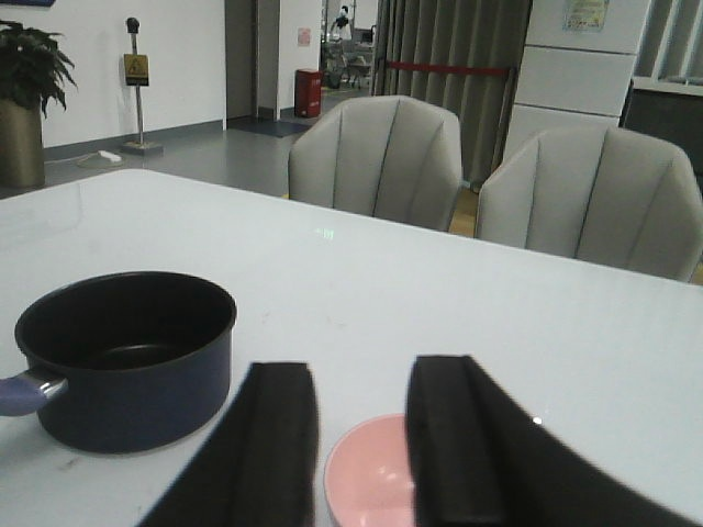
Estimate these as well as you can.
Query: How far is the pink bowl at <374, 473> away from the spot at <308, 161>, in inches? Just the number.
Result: 45.0
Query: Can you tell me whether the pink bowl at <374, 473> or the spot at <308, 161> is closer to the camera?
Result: pink bowl at <374, 473>
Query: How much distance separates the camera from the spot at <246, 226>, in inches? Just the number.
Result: 36.2
